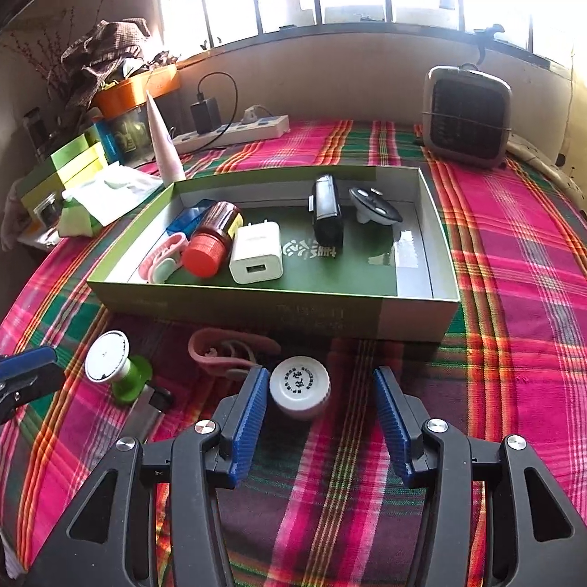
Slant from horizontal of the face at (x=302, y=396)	1 degree
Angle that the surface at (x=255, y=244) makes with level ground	3 degrees
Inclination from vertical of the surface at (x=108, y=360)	89 degrees
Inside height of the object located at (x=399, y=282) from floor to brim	3.4 cm
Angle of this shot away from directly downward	43 degrees
